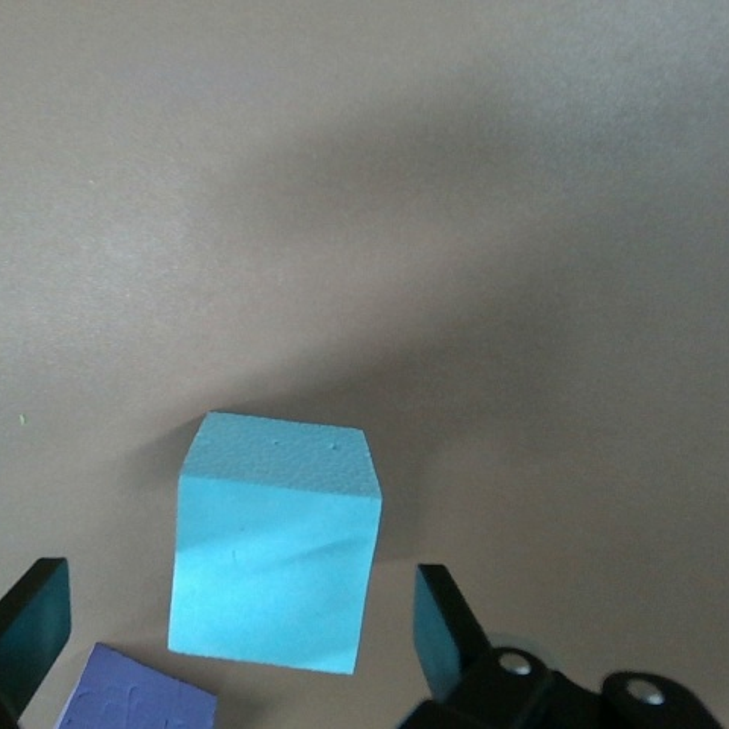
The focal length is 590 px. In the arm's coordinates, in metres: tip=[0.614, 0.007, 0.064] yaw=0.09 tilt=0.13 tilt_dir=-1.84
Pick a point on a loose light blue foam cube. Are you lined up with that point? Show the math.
Loose light blue foam cube: at (275, 547)
Going straight down, the gripper lands at: (247, 569)
Error right in the picture ≈ 0.009 m
Error up in the picture ≈ 0.007 m
Picture right, in the arm's axes = (cos(yaw), sin(yaw)) = (cos(0.09), sin(0.09)) = (0.996, 0.090)
Picture up, in the arm's axes = (-sin(yaw), cos(yaw)) = (-0.090, 0.996)
Move = error right × picture right + error up × picture up = 0.009 × (0.996, 0.090) + 0.007 × (-0.090, 0.996) = (0.008, 0.008) m
New position = tip + move = (0.614, 0.007) + (0.008, 0.008) = (0.622, 0.015) m
Length of the move = √(0.008² + 0.008²) = 0.011 m
Lined up (within 0.02 m)? 0.011 < 0.02, so yes
